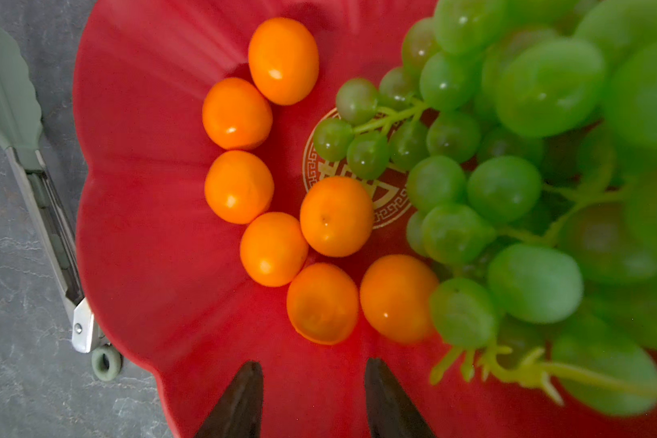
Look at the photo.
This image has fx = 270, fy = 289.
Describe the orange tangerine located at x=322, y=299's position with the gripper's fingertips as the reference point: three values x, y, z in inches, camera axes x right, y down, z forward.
(0.2, -0.8, 0.7)
